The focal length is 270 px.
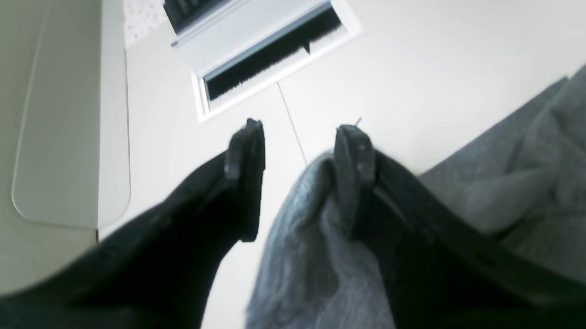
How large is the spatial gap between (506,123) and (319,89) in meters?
0.193

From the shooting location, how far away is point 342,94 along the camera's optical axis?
0.313 metres

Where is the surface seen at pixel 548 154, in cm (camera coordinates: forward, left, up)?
(20.3, -20.2, 0.8)

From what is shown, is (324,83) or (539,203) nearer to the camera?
(539,203)

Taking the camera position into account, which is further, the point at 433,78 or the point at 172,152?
the point at 172,152

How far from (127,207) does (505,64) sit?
0.491 m

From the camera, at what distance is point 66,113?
444 millimetres

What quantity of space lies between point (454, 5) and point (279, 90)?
22.1 cm

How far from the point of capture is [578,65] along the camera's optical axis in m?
0.213

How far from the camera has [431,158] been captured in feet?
0.791

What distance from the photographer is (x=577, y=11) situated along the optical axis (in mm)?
227

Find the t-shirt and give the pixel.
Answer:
(302, 258)

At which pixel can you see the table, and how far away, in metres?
(451, 56), 0.267 metres

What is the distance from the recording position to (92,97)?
0.502m

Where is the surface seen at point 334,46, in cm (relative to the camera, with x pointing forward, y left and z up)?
(34.1, -5.3, 15.1)

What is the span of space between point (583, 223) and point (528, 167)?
0.168 ft

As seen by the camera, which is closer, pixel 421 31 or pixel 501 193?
pixel 501 193

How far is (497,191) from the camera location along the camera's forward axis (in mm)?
209

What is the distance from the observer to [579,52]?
0.708 ft
